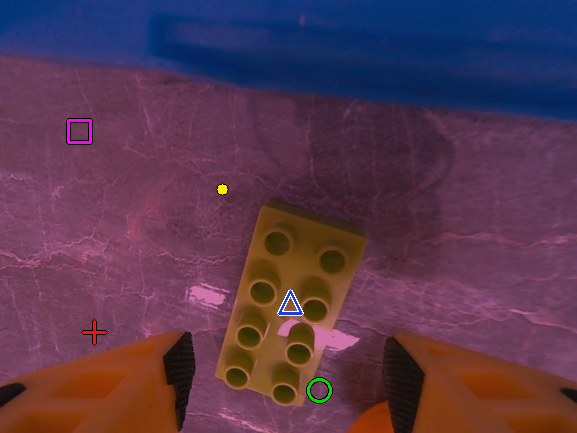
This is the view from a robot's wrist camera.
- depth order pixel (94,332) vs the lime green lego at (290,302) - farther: pixel (94,332)
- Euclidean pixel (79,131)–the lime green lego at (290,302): 9 centimetres
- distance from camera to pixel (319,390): 13 centimetres
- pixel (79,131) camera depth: 11 centimetres
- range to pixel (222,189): 11 centimetres
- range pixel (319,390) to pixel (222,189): 8 centimetres
